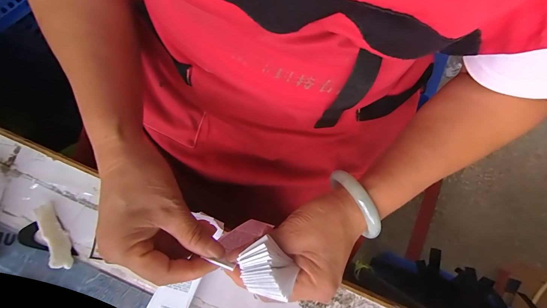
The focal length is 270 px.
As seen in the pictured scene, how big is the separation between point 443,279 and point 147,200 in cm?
80.8

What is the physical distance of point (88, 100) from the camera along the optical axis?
23.0 centimetres

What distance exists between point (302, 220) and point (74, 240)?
265 millimetres

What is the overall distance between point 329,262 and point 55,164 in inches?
13.09

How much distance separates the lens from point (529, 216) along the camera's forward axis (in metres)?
1.067

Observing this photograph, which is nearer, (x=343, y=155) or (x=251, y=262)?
(x=251, y=262)

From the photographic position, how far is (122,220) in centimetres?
19.9

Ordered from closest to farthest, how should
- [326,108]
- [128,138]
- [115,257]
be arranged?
[115,257] < [128,138] < [326,108]

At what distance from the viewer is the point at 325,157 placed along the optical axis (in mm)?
342

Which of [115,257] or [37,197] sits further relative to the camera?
[37,197]

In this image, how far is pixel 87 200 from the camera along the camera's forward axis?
1.039ft

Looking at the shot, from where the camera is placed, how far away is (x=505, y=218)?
3.464 feet

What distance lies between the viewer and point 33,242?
305 mm

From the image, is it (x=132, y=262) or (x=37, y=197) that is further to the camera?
(x=37, y=197)

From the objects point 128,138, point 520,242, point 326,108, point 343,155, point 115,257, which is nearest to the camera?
point 115,257

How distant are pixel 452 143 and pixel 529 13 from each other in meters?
0.117

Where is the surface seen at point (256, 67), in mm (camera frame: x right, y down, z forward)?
(-16, -82, 259)

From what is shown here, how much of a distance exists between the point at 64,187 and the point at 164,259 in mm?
197

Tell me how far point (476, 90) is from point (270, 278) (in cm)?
25.8

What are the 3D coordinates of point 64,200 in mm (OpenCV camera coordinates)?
(-243, 53, 317)

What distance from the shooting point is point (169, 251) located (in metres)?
0.252

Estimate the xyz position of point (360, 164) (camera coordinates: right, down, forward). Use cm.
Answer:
(11.1, 1.3, 35.0)

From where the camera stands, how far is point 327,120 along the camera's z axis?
30.8 centimetres
